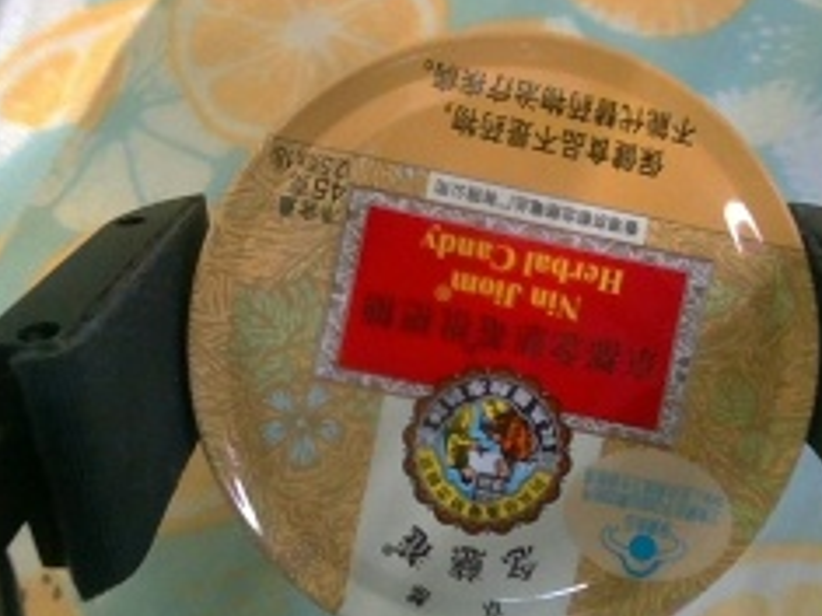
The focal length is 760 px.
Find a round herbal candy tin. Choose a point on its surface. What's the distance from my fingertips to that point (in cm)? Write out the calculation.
Where the fingertips would meet: pixel (474, 285), depth ≈ 10.8 cm
Round herbal candy tin: pixel (505, 316), depth ≈ 7.5 cm
Forward = object depth - fingertip depth = 7.5 - 10.8 = -3.3 cm
Right of the fingertips ≈ 0.2 cm
Down from the fingertips ≈ 0.4 cm
Total distance = √(forward² + right² + down²) = √((-3.3)² + 0.2² + 0.4²) = 3.3 cm
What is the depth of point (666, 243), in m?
0.08
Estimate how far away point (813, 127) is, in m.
0.14
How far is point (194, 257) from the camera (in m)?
0.09
